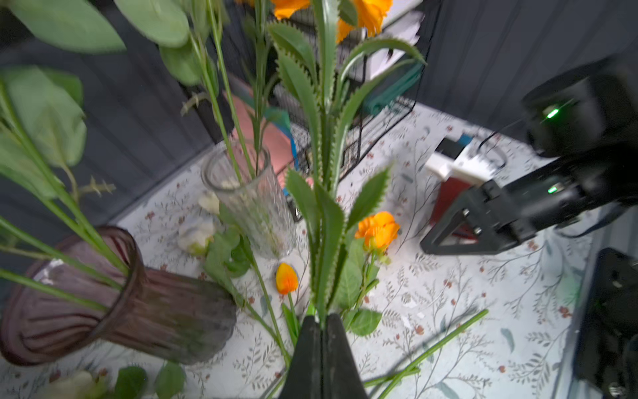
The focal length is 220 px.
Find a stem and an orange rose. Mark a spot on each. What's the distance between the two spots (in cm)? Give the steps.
Stem: at (85, 304), depth ≈ 18.9 cm
Orange rose: at (377, 227), depth ≈ 34.5 cm
Gap across the image ≈ 29.1 cm
Depth gap = 34.5 − 18.9 = 15.6 cm
Distance = √(gap across the image² + depth gap²) = √(29.1² + 15.6²) = 33.0 cm
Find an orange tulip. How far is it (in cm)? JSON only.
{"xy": [286, 279], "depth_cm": 34.3}
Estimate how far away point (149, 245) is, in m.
0.43
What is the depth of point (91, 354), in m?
0.34
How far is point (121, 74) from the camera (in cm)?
38.3
